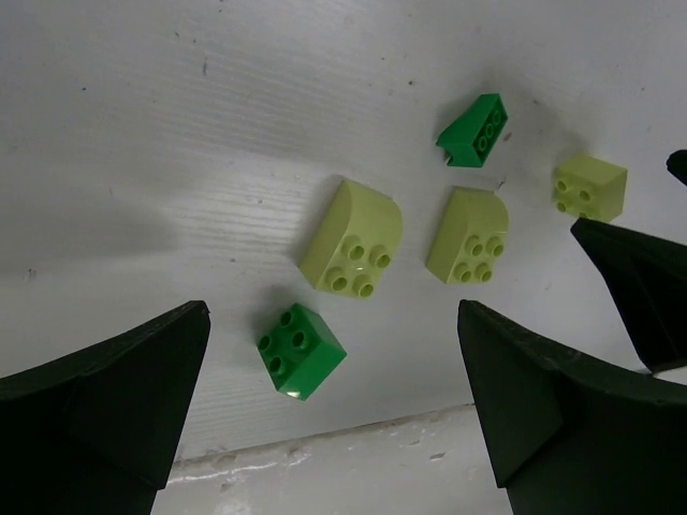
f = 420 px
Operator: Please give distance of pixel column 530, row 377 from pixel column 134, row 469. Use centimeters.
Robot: 9.5
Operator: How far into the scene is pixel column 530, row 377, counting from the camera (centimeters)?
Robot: 9.2
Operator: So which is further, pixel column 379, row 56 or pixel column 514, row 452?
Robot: pixel column 379, row 56
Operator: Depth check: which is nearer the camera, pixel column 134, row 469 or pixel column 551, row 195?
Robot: pixel column 134, row 469
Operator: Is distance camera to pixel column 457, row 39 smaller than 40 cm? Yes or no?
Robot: yes
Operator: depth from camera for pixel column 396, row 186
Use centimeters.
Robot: 20.1
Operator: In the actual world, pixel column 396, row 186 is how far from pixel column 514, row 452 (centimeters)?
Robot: 13.1
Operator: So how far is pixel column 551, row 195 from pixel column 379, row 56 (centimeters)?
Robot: 15.4
